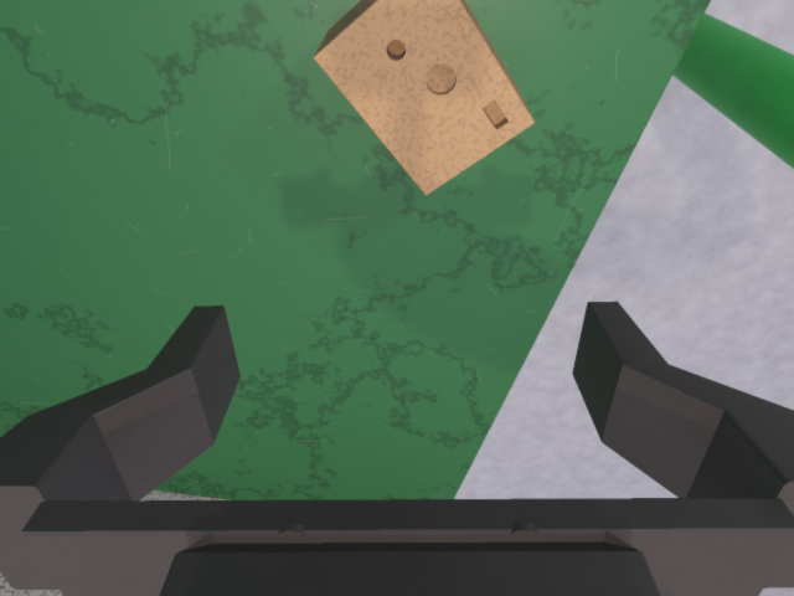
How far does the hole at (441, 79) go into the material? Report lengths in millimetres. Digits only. 5
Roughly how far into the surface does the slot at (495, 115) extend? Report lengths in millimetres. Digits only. 8
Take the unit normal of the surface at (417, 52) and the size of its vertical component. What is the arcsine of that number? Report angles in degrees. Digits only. 90
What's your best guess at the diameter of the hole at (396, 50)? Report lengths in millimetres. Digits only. 10
